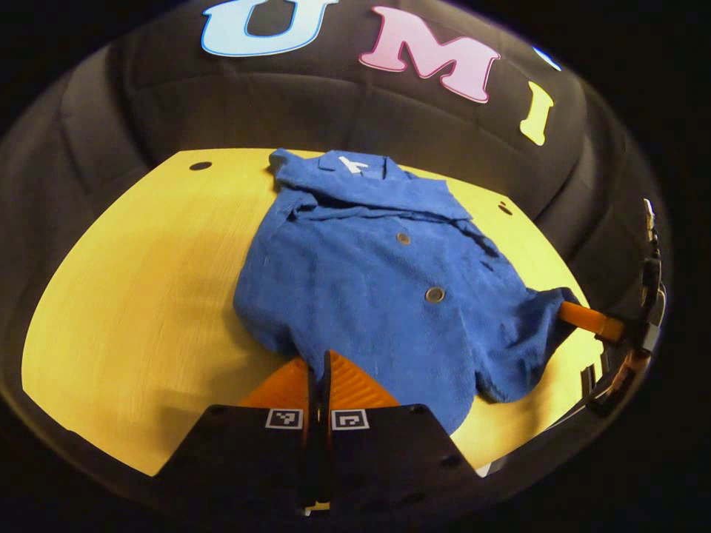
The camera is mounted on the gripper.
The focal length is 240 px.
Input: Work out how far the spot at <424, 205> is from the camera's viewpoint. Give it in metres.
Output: It's roughly 0.384 metres from the lens.
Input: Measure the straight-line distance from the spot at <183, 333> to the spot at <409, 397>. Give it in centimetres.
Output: Close to 20.7 centimetres.
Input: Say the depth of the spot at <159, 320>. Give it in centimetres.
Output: 16.0 centimetres.
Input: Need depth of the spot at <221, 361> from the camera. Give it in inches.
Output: Maybe 6.2 inches.
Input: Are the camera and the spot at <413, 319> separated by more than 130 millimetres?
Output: yes
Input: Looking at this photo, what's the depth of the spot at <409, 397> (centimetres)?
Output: 16.8 centimetres from the camera.
